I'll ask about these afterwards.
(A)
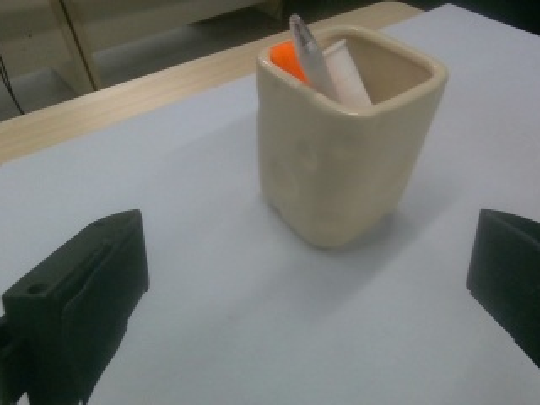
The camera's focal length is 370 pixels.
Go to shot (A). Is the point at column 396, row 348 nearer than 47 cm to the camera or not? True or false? true
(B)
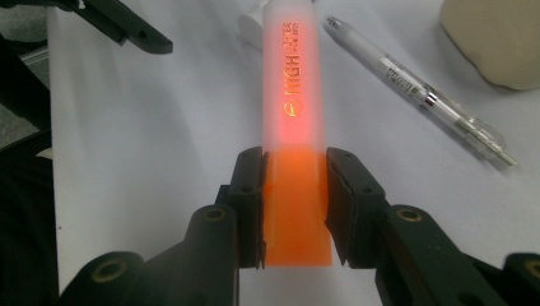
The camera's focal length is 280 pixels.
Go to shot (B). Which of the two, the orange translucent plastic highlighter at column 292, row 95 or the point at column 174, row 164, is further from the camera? Looks like the point at column 174, row 164.
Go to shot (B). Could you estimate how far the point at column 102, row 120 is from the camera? I'd estimate 19.0 cm.
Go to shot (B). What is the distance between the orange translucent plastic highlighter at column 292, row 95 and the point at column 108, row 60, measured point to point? approx 18.3 cm
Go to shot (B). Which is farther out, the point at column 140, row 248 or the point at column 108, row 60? My answer is the point at column 108, row 60.
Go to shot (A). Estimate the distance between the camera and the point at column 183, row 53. 180.3 cm.
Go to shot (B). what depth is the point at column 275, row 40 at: Looks like 10.0 cm.
